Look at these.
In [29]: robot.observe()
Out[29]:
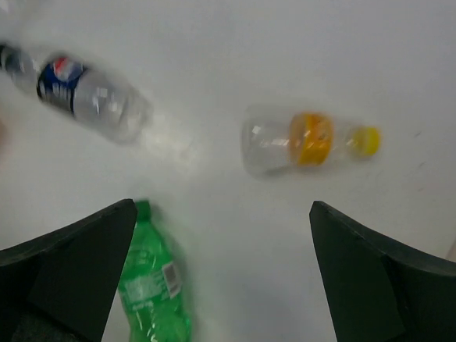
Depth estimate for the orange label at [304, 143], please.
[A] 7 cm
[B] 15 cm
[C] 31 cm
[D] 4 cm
[C] 31 cm
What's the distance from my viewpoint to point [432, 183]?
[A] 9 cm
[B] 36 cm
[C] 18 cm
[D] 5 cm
[B] 36 cm
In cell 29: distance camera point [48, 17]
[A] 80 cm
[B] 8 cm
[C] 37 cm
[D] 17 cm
[C] 37 cm
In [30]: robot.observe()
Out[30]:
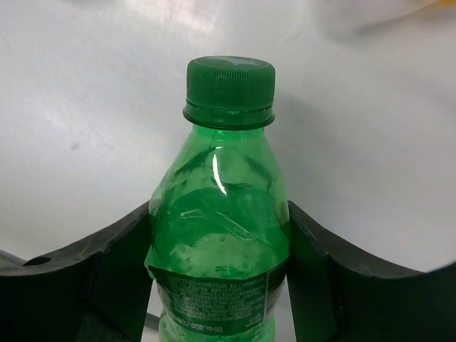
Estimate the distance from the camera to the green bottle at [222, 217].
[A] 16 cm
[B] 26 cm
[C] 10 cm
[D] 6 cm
[C] 10 cm
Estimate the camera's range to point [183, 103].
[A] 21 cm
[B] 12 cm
[A] 21 cm
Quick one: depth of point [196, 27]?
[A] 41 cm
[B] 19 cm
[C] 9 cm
[B] 19 cm
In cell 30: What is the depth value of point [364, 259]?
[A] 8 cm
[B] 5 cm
[A] 8 cm
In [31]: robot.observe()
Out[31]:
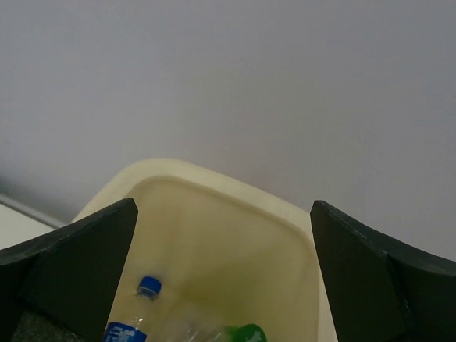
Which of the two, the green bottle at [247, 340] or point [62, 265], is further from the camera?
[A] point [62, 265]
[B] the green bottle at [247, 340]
[B] the green bottle at [247, 340]
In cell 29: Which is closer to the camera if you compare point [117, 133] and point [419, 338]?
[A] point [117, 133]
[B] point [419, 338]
[B] point [419, 338]
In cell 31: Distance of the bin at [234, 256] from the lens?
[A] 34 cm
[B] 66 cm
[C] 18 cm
[A] 34 cm
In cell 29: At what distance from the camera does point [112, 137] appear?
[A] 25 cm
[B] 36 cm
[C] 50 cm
[B] 36 cm
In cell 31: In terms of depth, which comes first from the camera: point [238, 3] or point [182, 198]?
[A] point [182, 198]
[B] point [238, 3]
[B] point [238, 3]
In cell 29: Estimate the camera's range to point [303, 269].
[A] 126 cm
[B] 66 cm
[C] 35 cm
[C] 35 cm
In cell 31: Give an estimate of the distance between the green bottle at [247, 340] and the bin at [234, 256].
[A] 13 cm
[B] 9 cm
[B] 9 cm
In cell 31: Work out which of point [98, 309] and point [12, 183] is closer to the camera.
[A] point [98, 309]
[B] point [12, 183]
[A] point [98, 309]
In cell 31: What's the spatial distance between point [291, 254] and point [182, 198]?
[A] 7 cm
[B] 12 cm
[B] 12 cm
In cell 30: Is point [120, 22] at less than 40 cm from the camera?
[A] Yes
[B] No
[A] Yes
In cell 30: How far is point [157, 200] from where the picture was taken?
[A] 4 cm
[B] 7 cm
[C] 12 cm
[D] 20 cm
[C] 12 cm
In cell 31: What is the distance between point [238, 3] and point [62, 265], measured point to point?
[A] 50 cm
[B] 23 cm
[B] 23 cm
